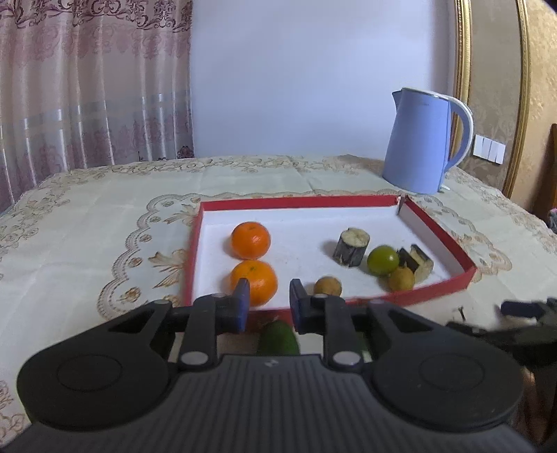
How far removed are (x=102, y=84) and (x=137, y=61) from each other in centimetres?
23.3

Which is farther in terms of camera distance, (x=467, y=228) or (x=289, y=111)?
(x=289, y=111)

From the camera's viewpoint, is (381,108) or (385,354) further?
(381,108)

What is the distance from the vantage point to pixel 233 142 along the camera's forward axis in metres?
1.261

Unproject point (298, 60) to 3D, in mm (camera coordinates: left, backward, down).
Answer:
(-118, -993, -715)

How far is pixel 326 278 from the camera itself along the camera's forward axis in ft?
0.765

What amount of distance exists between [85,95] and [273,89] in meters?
0.809

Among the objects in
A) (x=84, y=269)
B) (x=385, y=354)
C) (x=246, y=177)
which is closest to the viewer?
(x=385, y=354)

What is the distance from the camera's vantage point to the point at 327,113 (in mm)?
1087

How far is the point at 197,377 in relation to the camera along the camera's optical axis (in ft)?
0.172

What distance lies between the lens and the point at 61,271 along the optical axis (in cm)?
24.0

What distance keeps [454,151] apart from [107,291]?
3.811ft

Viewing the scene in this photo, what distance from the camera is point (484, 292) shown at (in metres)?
0.241

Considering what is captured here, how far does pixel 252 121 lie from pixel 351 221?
967mm

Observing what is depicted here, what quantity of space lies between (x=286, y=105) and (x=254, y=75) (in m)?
0.210

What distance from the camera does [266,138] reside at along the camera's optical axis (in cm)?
121.5

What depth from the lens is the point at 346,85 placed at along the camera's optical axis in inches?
39.26

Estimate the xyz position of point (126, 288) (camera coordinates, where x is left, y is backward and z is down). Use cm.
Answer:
(15.3, -23.7, 7.1)

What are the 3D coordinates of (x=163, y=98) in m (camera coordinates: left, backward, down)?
(0.521, -1.078, -0.594)

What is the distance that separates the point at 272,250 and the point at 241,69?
3.542 feet

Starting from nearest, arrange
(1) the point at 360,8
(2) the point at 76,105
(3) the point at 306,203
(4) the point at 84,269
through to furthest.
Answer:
(4) the point at 84,269 < (3) the point at 306,203 < (2) the point at 76,105 < (1) the point at 360,8

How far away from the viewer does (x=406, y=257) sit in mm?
263

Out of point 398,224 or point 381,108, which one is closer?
point 398,224
